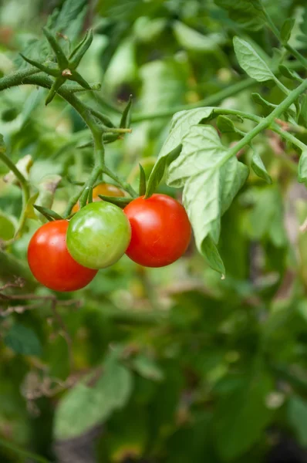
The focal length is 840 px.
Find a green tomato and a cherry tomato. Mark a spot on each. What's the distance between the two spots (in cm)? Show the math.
Green tomato: at (98, 234), depth ≈ 30.6 cm
Cherry tomato: at (55, 259), depth ≈ 32.9 cm
Difference in the image plane ≈ 2.1 cm
Depth difference = 32.9 - 30.6 = 2.3 cm
Straight-line distance = sqrt(difference in the image plane^2 + depth difference^2) = sqrt(2.1^2 + 2.3^2) = 3.1 cm
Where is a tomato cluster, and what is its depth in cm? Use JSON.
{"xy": [108, 239], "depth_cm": 30.7}
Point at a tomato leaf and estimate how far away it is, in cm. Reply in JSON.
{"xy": [207, 180], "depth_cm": 29.3}
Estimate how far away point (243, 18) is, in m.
0.415
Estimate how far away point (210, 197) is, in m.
0.289
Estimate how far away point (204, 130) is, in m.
0.303
